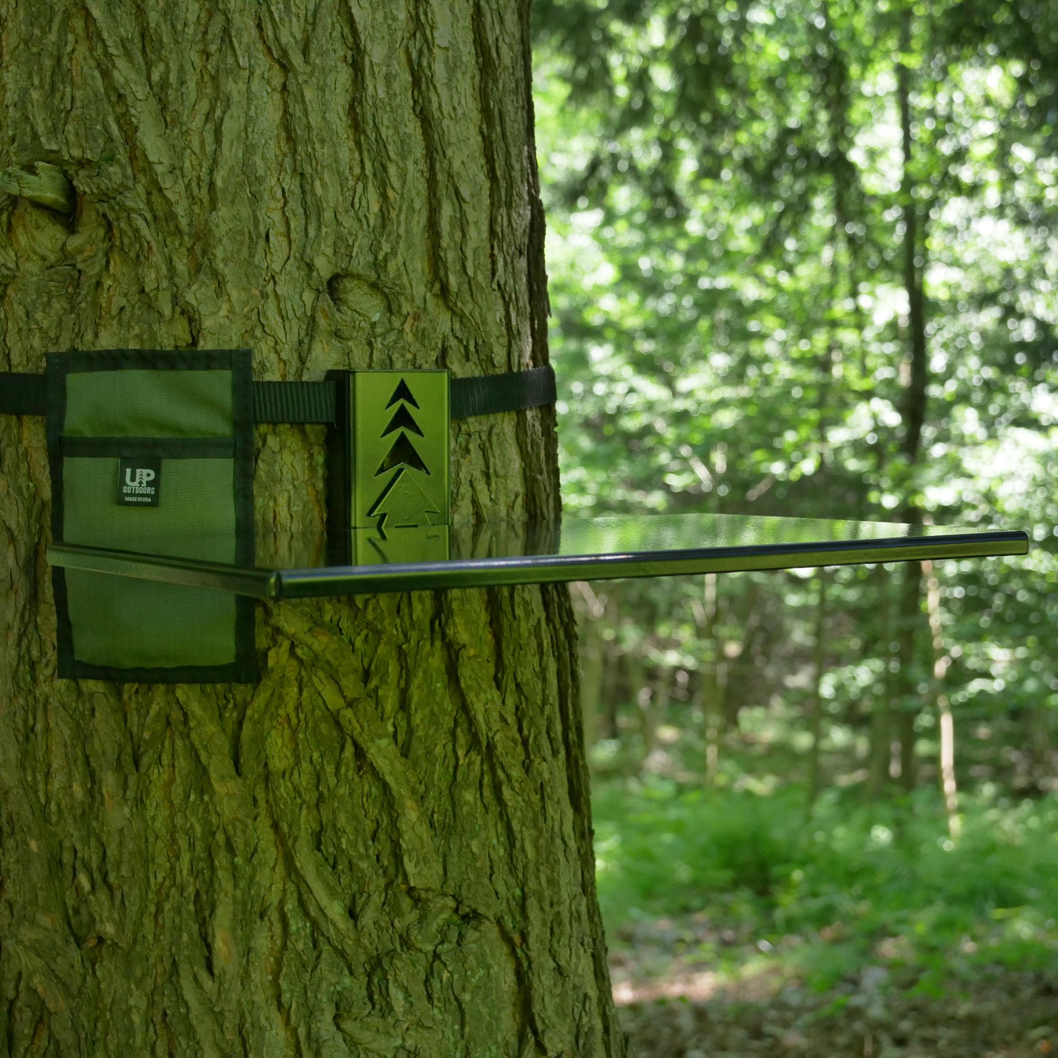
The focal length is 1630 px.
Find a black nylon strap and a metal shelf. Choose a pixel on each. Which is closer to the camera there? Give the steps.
Black nylon strap: at (459, 395), depth ≈ 126.5 cm
Metal shelf: at (537, 551), depth ≈ 104.2 cm
Compare the depths: 104.2 < 126.5
Closer: metal shelf
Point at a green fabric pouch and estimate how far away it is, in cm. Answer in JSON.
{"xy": [151, 501], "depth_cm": 120.6}
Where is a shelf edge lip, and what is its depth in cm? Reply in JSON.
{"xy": [636, 566], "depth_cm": 102.1}
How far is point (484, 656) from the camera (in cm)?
127.8
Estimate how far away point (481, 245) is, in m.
1.288
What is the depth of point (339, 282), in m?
1.232
